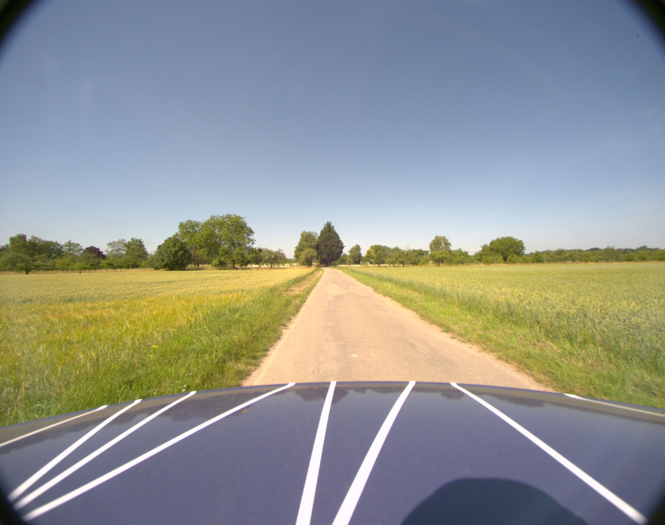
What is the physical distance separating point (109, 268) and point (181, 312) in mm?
83271

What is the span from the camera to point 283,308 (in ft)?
25.8

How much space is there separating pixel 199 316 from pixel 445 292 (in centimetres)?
865

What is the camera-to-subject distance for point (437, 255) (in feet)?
198

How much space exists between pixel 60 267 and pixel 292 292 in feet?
264

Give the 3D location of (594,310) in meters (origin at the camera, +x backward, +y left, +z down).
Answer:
(-5.28, -5.91, 1.02)

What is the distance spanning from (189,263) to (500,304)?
61103mm

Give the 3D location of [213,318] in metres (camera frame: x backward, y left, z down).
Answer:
(-5.95, 3.08, 1.36)

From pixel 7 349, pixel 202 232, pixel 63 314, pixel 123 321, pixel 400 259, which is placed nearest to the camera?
pixel 7 349

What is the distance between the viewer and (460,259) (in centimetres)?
6555

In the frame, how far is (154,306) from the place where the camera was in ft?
31.2

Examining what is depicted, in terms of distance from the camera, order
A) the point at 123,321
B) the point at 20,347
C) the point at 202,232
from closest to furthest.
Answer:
the point at 20,347 → the point at 123,321 → the point at 202,232

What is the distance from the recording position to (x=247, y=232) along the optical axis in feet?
208

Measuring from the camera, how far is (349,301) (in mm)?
10115

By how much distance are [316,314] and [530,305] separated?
19.5ft

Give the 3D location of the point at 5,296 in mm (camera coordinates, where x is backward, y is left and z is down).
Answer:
(-13126, 18434, 1776)

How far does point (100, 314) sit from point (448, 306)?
37.3 feet

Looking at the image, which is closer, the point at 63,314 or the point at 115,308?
the point at 63,314

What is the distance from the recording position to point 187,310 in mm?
6891

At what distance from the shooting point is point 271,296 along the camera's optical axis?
1037 cm

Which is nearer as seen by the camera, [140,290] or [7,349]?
[7,349]

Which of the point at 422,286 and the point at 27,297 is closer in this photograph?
the point at 422,286

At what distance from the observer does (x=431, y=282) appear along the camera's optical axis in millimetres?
12143
